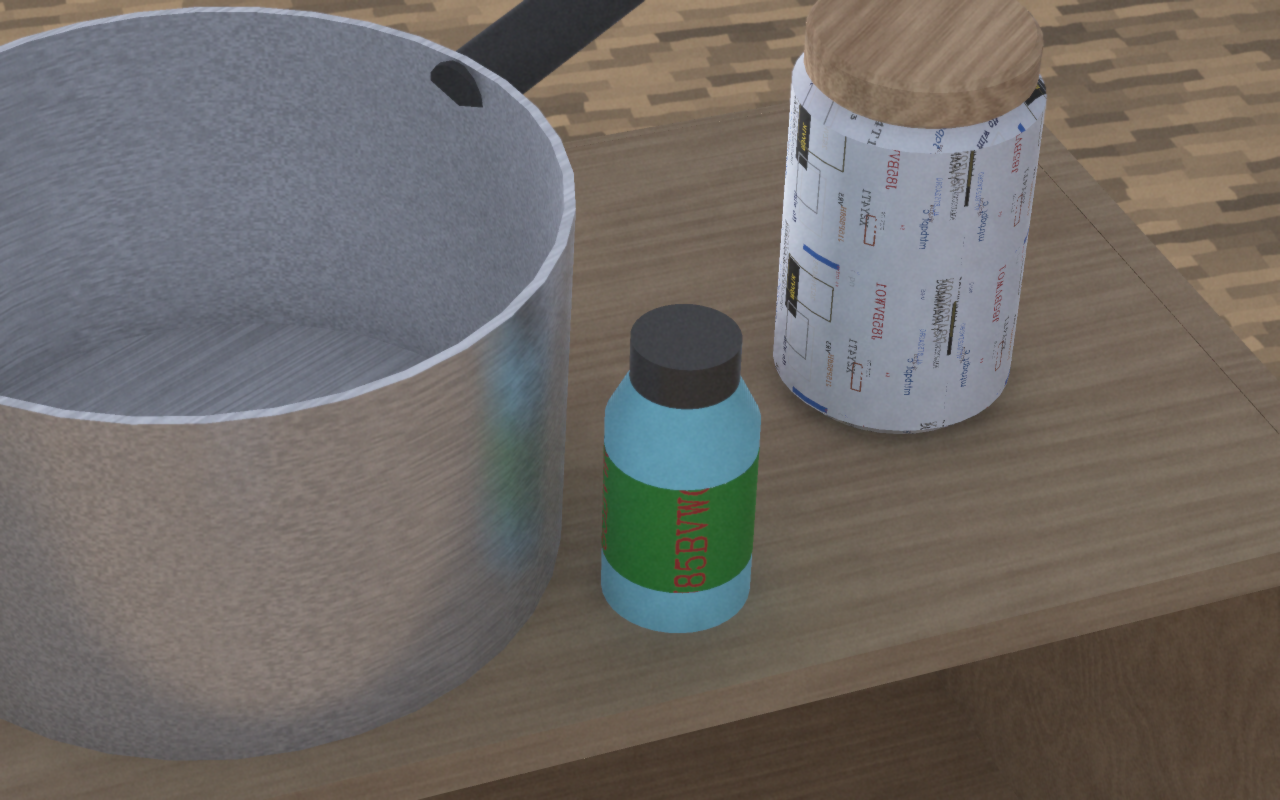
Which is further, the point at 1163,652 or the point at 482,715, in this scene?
the point at 1163,652

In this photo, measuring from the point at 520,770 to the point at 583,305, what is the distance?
19.9 cm

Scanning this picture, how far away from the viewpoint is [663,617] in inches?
30.12

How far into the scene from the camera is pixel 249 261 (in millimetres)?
858

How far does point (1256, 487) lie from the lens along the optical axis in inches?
32.53

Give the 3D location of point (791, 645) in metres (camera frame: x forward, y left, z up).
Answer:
(0.765, -0.042, -0.068)

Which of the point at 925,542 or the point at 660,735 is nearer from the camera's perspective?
the point at 660,735

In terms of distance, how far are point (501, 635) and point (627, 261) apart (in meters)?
0.194

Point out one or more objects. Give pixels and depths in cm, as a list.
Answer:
- jar [907,208]: 78.5 cm

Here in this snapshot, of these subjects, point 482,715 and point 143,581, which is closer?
point 143,581

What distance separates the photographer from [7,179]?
808 mm

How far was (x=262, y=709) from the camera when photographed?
2.347 ft

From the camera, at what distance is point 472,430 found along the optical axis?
69.7cm

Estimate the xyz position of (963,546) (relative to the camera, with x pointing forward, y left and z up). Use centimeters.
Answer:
(80.1, -9.4, -4.3)

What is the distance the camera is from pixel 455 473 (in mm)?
700

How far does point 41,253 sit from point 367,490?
197 millimetres

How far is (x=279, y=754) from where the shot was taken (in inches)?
28.60

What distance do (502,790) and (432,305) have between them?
305 mm
